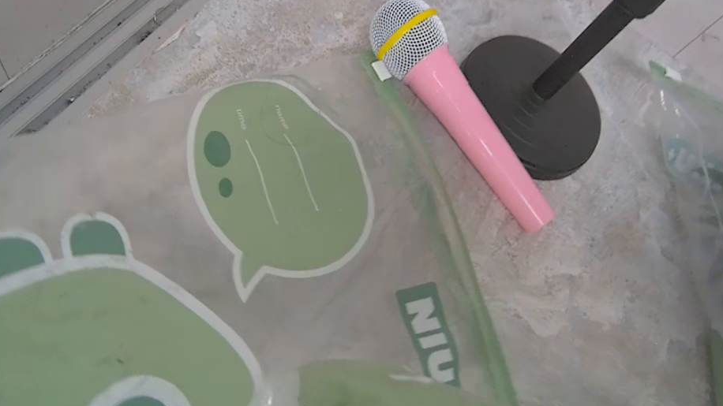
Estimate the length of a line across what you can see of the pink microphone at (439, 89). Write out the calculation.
True span ≈ 15.9 cm
Edge pixels: (387, 2), (513, 215)
Apparent span = √((513 − 387)² + (215 − 2)²) = 247 px
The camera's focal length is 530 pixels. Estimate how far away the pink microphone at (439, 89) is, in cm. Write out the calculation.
Depth = focal length × true span / apparent span = 530 × 15.9 / 247 = 34.1 cm
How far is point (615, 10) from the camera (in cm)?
31.6
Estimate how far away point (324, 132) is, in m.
0.345
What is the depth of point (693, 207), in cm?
36.3
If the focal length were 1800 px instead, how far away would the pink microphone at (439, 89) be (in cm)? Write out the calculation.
Depth = focal length × true span / apparent span = 1800 × 15.9 / 247 = 115.9 cm
